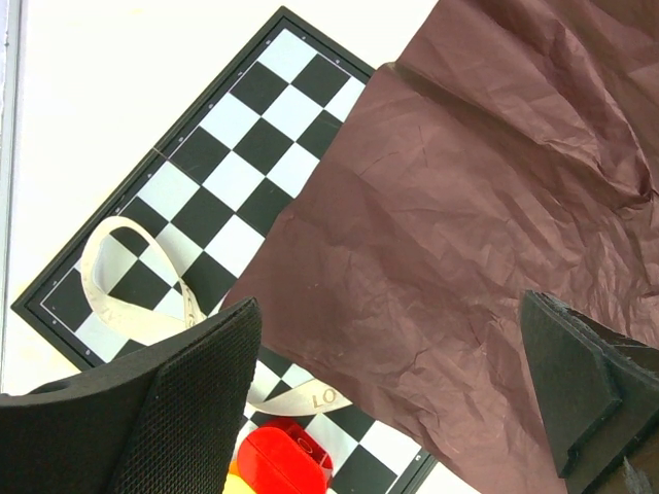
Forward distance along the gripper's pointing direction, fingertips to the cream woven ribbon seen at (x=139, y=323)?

83 millimeters

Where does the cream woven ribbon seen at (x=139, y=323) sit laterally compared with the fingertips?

left: 187 millimeters

